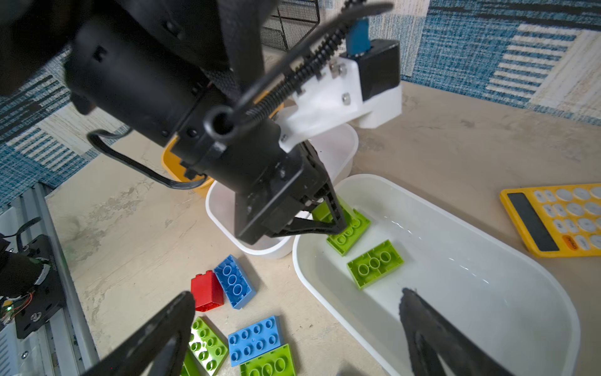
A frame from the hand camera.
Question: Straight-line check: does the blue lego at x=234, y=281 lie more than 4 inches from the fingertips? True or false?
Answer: True

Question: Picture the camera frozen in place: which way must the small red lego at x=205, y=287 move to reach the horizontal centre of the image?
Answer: Right

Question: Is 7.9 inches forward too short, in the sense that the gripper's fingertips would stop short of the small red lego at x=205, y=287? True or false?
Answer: False

